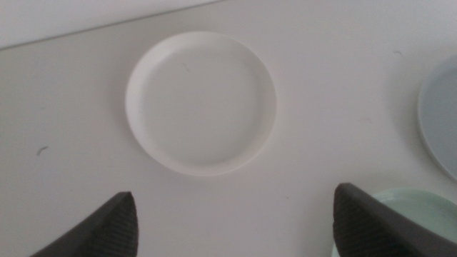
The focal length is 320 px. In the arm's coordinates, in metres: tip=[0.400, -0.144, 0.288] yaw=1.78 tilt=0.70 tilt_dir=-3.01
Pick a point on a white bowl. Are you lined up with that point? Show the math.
White bowl: pixel (201, 102)
Spot straight below the gripper: (220, 232)
Gap right in the image ≈ -0.022 m
Gap up in the image ≈ 0.161 m
Image right, in the arm's axes = (cos(yaw), sin(yaw)) = (cos(1.78), sin(1.78)) = (-0.208, 0.978)
Image up, in the arm's axes = (-sin(yaw), cos(yaw)) = (-0.978, -0.208)
Move = gap right · image right + gap up · image up = -0.022 · (-0.208, 0.978) + 0.161 · (-0.978, -0.208) = (-0.153, -0.055) m
Goal = tip + move = (0.400, -0.144) + (-0.153, -0.055) = (0.247, -0.199) m
Distance to move = √((-0.153)² + (-0.055)²) = 0.163 m
Lined up (within 0.02 m)? 0.163 ≥ 0.02, so no
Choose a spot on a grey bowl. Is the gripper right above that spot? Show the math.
Grey bowl: pixel (439, 117)
Spot straight below the gripper: (220, 232)
Gap right in the image ≈ 0.284 m
Gap up in the image ≈ 0.134 m
Image right, in the arm's axes = (cos(yaw), sin(yaw)) = (cos(1.78), sin(1.78)) = (-0.208, 0.978)
Image up, in the arm's axes = (-sin(yaw), cos(yaw)) = (-0.978, -0.208)
Move = gap right · image right + gap up · image up = 0.284 · (-0.208, 0.978) + 0.134 · (-0.978, -0.208) = (-0.190, 0.250) m
Goal = tip + move = (0.400, -0.144) + (-0.190, 0.250) = (0.210, 0.106) m
Distance to move = √((-0.190)² + 0.250²) = 0.314 m
Lined up (within 0.02 m)? 0.314 ≥ 0.02, so no
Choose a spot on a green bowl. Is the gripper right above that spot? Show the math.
Green bowl: pixel (421, 210)
Spot straight below the gripper: (220, 232)
Gap right in the image ≈ 0.231 m
Gap up in the image ≈ 0.018 m
Image right, in the arm's axes = (cos(yaw), sin(yaw)) = (cos(1.78), sin(1.78)) = (-0.208, 0.978)
Image up, in the arm's axes = (-sin(yaw), cos(yaw)) = (-0.978, -0.208)
Move = gap right · image right + gap up · image up = 0.231 · (-0.208, 0.978) + 0.018 · (-0.978, -0.208) = (-0.066, 0.222) m
Goal = tip + move = (0.400, -0.144) + (-0.066, 0.222) = (0.334, 0.078) m
Distance to move = √((-0.066)² + 0.222²) = 0.232 m
Lined up (within 0.02 m)? 0.232 ≥ 0.02, so no
